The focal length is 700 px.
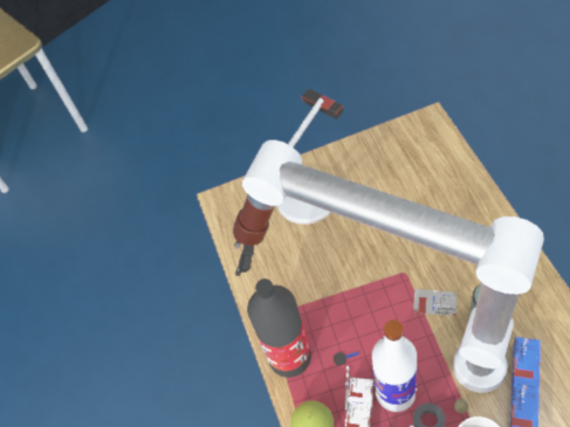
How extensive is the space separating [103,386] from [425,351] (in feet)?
3.90

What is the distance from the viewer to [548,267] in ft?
4.74

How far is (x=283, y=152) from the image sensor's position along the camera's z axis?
1147 mm

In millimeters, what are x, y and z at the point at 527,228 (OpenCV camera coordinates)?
(335, 21, 957)

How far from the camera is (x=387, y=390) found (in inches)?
48.64

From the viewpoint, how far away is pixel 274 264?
1.54 m

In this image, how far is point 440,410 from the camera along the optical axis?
4.257ft

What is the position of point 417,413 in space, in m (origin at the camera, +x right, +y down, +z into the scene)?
(0.247, 0.373, 1.300)

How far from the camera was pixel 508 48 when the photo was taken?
2713mm

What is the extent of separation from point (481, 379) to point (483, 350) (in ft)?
0.51

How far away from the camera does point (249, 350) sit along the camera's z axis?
2176 mm

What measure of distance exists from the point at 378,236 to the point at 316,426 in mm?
460

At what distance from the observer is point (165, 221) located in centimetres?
249.2
